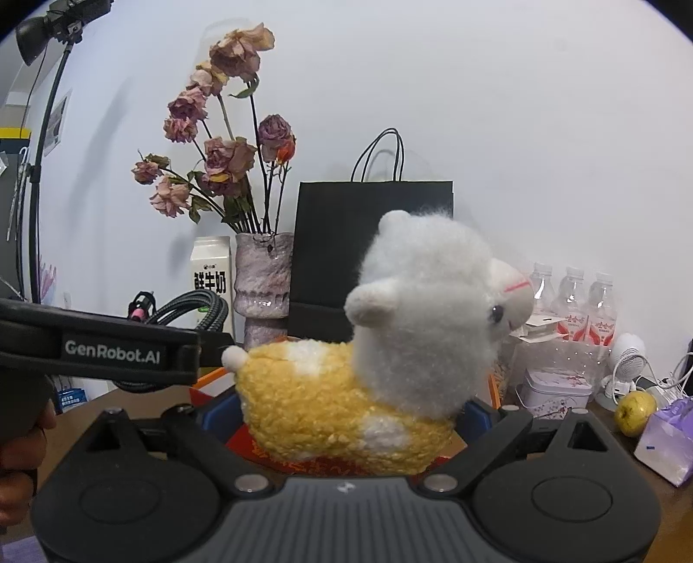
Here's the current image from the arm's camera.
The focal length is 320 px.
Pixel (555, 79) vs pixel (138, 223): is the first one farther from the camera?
no
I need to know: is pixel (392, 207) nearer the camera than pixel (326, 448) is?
no
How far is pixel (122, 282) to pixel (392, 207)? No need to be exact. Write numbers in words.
ninety-two centimetres
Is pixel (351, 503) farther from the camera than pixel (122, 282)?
no
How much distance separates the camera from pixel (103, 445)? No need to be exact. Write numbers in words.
six centimetres
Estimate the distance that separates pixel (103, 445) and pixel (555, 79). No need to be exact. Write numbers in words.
seventy-two centimetres
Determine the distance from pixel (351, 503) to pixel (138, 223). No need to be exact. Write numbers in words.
one hundred three centimetres
